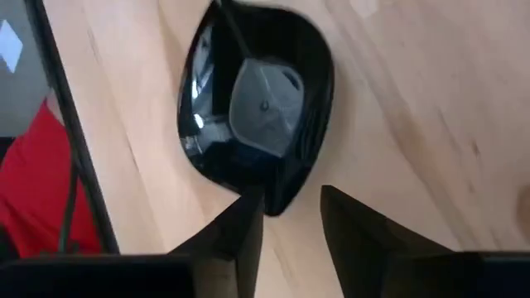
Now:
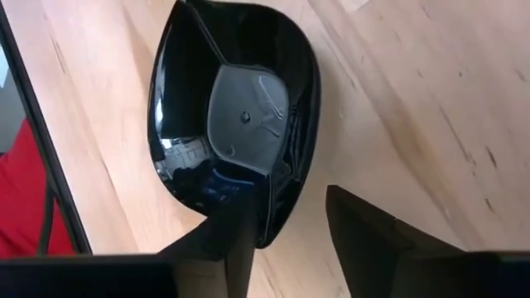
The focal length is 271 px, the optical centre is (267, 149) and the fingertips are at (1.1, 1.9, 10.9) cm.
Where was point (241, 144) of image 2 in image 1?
[258, 129]
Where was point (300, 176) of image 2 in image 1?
[309, 162]
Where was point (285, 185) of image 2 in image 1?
[296, 168]
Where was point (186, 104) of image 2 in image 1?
[215, 91]
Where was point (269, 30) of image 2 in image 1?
[292, 32]
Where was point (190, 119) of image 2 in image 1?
[217, 103]
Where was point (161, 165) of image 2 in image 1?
[191, 140]
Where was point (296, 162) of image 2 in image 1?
[306, 150]
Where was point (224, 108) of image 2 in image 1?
[246, 97]
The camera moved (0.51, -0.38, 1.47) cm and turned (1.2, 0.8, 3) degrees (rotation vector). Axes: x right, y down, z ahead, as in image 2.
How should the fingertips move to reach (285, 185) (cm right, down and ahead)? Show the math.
In image 1: (296, 168)
Lens distortion: small
Without the rotation = (296, 168) rotated by (-1.2, -0.8, -3) degrees = (293, 172)
Parallax in y = 172 - 185 = -13 px
Pixels from centre = 172 - 149 = 23 px
Depth = (focal length · move down - pixels from centre · move ahead) / parallax = (271 · (-0.38) - 23 · 1.47) / (-13) = (-102.98 - 33.81) / (-13) = -136.79 / (-13) = 10.5 cm
Right of the camera = (x - centre x) · depth / focal length = (285 - 267) · 10.5 / 271 = 0.7 cm
Down from the camera = (y - centre y) · depth / focal length = (185 - 149) · 10.5 / 271 = 1.4 cm
Offset = (right, down, depth) - fingertips = (0.7, 1.4, 10.5) - (1.1, 1.9, 10.9) = (-0.4, -0.5, -0.4) cm
Would closing now pinch that exact spot? yes
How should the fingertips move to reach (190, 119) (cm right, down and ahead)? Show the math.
In image 1: (217, 103)
Lens distortion: small
Without the rotation = (217, 103) rotated by (-1.2, -0.8, -3) degrees = (211, 111)
Parallax in x = 211 - 190 = 21 px
Pixels from centre = 211 - 267 = -56 px
Depth = (focal length · move right - pixels from centre · move ahead) / parallax = (271 · 0.51 - (-56) · 1.47) / 21 = (138.21 - (-82.32)) / 21 = 220.53 / 21 = 10.5 cm
Right of the camera = (x - centre x) · depth / focal length = (190 - 267) · 10.5 / 271 = -3.0 cm
Down from the camera = (y - centre y) · depth / focal length = (119 - 149) · 10.5 / 271 = -1.2 cm
Offset = (right, down, depth) - fingertips = (-3.0, -1.2, 10.5) - (1.1, 1.9, 10.9) = (-4.1, -3.1, -0.4) cm
Would closing now pinch that exact spot? no
